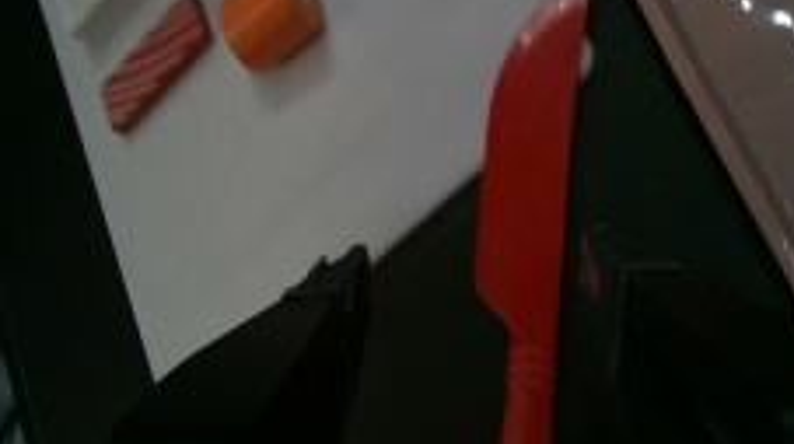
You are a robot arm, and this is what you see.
The scene depth at the salmon is 13 inches.
For the salmon, the width is 1 inch.
The scene depth at the red plastic toy knife is 10 inches.
